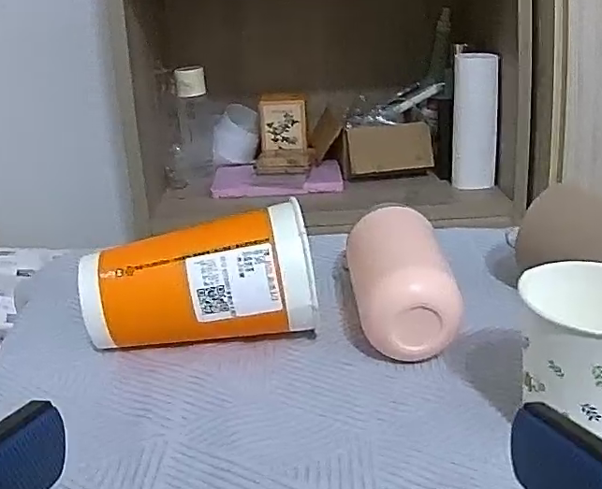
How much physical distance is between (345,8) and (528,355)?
0.823 meters

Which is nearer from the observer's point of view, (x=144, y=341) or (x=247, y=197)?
(x=144, y=341)

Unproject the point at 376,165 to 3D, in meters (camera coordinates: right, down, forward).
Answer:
(0.103, -0.107, 0.945)

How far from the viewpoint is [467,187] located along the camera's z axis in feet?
3.041

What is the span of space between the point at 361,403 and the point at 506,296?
158 millimetres

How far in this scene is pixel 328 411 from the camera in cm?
36.9

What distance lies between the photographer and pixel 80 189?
3.899 feet

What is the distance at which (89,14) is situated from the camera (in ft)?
3.520

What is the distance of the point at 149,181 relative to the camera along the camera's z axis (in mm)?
875

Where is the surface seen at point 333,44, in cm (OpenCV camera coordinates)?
(5.1, -30.8, 104.8)

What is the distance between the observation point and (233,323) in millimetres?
408

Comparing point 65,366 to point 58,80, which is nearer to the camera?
point 65,366

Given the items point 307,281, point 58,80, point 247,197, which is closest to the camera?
point 307,281

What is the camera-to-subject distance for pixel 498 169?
2.992ft

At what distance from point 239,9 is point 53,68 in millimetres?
339

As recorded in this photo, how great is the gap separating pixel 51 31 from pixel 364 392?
0.937 m

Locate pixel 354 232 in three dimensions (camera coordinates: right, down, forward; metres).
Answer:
(0.035, -0.008, 0.464)

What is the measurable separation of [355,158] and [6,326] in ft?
1.762

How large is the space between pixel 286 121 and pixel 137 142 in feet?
0.828

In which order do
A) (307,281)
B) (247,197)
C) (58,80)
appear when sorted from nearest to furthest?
(307,281) < (247,197) < (58,80)

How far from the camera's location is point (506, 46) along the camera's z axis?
0.826 m

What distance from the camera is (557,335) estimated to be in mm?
289
